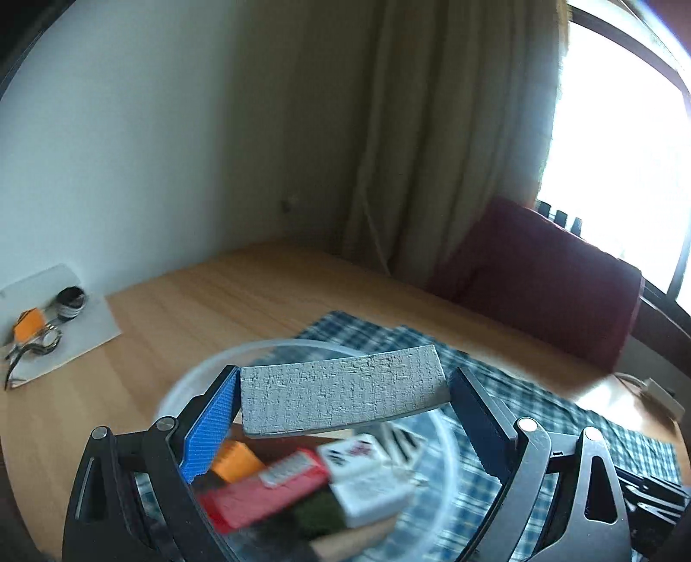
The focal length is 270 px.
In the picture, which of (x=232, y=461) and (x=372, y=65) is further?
(x=372, y=65)

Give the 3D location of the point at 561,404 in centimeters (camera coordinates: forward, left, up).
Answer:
(25.4, -30.2, -15.6)

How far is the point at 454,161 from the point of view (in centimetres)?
53.8

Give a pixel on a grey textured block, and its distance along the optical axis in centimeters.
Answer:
[341, 396], 10.0 centimeters

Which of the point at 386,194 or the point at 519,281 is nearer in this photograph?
the point at 519,281

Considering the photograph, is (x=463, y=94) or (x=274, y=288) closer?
(x=274, y=288)

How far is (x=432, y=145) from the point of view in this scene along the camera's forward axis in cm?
58.2

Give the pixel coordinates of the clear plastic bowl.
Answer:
[436,437]

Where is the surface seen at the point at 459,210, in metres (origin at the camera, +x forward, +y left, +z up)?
(0.579, -0.276, 0.199)

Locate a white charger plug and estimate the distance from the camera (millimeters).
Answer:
(367,482), 129 millimeters

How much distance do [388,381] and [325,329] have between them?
0.797ft

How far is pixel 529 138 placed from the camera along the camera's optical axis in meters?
0.422

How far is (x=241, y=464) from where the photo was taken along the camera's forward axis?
138mm

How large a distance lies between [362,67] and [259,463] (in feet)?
2.858

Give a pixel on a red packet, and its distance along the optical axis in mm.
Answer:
(264, 491), 114 mm

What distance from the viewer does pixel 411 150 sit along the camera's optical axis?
60.4 cm

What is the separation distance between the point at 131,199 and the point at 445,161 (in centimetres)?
65.4

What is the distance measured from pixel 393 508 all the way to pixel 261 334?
24.3cm

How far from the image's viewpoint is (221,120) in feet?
1.213

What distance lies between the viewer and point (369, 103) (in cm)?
58.6

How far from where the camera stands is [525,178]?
0.468m
